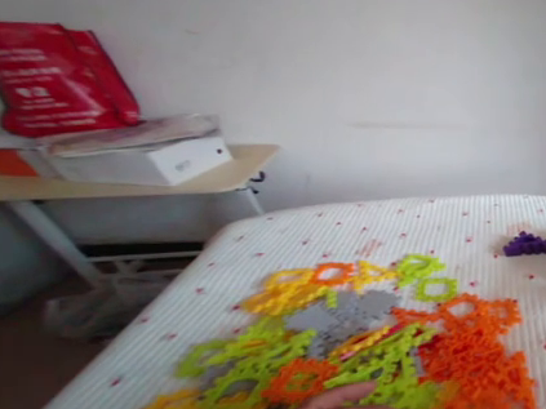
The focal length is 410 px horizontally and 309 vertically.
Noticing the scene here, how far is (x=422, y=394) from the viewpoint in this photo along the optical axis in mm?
363

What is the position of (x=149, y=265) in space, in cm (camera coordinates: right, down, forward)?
(-41.8, 31.5, 208.0)

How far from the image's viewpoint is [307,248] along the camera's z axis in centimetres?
68.2

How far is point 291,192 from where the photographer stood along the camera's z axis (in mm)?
1465

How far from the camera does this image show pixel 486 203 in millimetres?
682

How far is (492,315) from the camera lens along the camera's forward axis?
423 millimetres

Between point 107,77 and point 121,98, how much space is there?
72 millimetres

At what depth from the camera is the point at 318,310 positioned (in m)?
0.51

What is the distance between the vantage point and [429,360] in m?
0.39

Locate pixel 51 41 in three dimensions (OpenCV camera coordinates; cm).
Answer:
(-47.0, -53.3, 148.3)

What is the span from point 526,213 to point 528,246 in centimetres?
14.8

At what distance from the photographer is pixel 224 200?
158.9 centimetres

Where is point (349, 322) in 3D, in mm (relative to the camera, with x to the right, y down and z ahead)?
(72, 177, 491)

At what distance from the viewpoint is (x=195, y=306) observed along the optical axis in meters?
0.62
